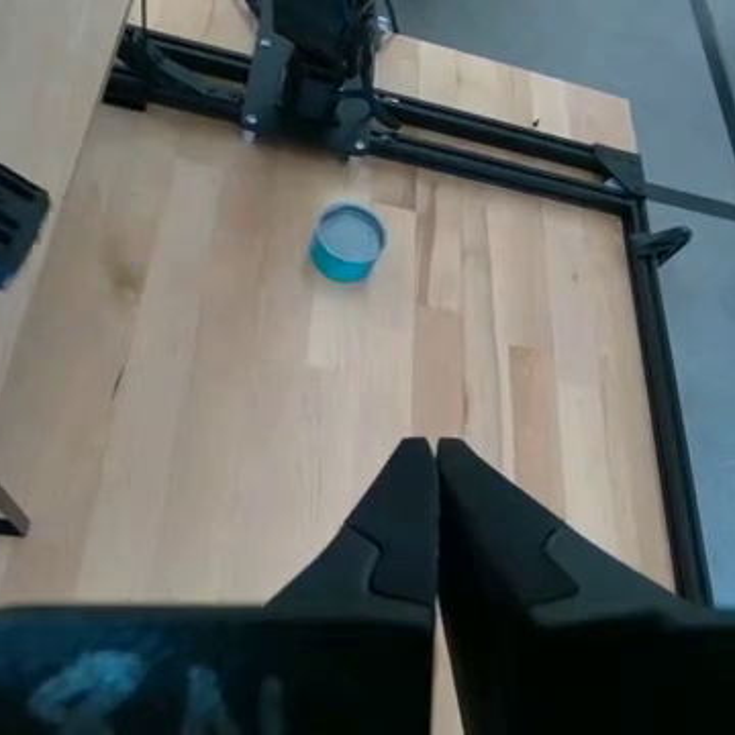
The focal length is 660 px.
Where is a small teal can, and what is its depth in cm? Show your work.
Pixel: (348, 243)
Edges: (329, 278), (364, 207)
Apparent span = √((364 − 329)² + (278 − 207)²) = 79 px
True span ≈ 7.4 cm
Depth = focal length × true span ÷ apparent span = 660 × 7.4 ÷ 79 = 61.8 cm
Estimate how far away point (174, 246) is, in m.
0.571
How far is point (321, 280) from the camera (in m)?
0.597
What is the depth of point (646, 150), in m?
2.211
